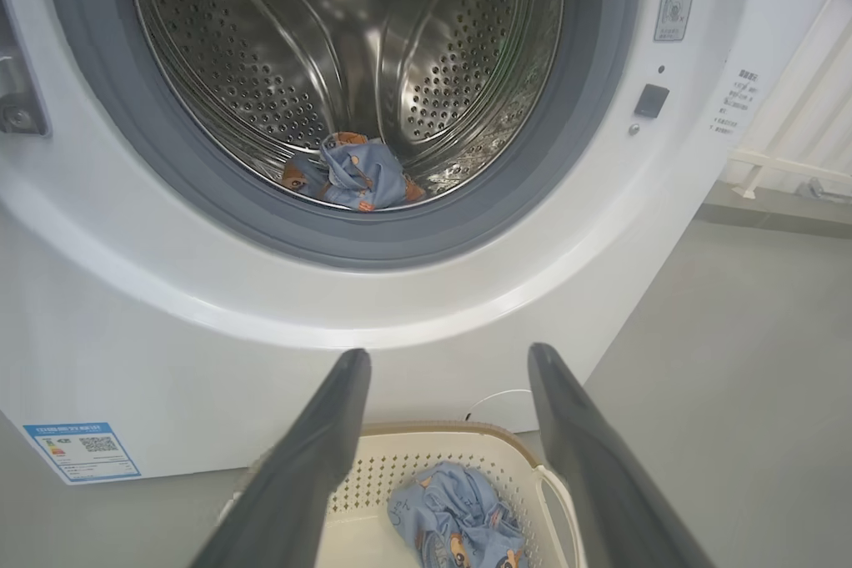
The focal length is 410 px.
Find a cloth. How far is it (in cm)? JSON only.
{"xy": [450, 516], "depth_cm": 41.5}
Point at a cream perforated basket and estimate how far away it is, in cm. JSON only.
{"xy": [365, 560], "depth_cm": 44.1}
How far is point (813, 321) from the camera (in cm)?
107.3
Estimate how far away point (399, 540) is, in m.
0.46
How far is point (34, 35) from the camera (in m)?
0.19
